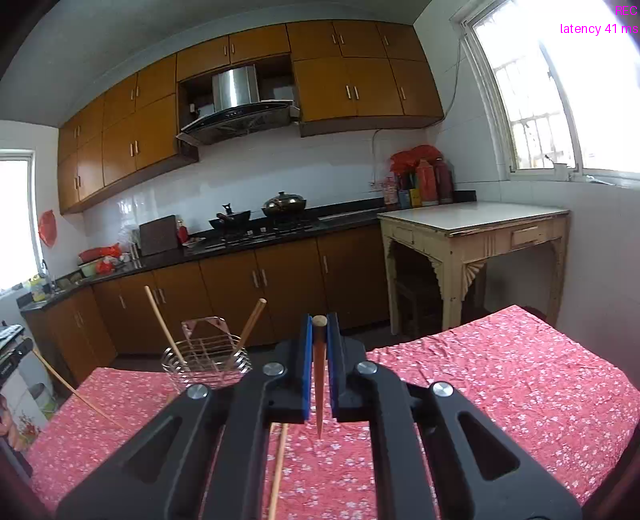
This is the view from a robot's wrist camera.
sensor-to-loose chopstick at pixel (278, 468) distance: 231 mm
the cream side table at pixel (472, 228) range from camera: 638 mm
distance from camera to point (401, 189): 1780 mm
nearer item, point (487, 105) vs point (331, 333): Point (331, 333)
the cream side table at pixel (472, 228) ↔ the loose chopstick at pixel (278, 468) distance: 754 mm
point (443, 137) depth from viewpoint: 1589 mm
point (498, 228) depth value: 644 mm
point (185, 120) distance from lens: 1429 mm
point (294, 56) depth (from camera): 1276 mm
